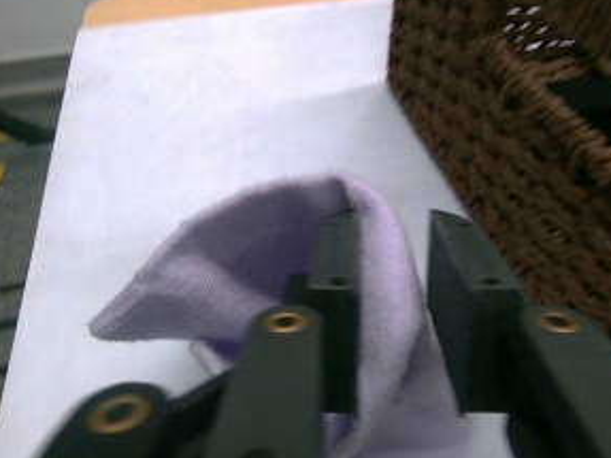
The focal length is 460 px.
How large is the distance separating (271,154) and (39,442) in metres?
0.151

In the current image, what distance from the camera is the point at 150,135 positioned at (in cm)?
25.4

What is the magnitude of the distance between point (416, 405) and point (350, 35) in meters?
0.255

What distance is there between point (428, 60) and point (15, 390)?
0.213m

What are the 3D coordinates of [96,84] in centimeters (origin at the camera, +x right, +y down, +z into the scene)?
(-12.5, -8.7, 28.8)

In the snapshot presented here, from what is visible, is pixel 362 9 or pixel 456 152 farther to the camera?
pixel 362 9

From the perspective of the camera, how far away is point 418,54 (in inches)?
8.81

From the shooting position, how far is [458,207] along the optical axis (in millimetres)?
209

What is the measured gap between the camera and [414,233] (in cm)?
20.2

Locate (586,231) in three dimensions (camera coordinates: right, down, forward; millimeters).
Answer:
(88, 1, 137)

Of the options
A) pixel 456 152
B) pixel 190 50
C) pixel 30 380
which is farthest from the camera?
pixel 190 50

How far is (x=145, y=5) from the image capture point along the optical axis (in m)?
0.374

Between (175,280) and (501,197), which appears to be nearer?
(175,280)

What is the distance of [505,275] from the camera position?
8.0 cm

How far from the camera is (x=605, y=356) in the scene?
59 millimetres

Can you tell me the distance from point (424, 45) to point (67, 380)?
0.203m

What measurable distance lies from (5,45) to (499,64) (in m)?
1.517

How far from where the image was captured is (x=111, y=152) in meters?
0.247

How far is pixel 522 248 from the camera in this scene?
0.561 ft

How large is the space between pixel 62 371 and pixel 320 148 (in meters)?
0.149

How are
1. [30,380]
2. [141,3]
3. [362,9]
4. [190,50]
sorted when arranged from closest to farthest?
[30,380], [190,50], [362,9], [141,3]

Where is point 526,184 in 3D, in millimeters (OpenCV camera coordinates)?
(80, -16, 160)
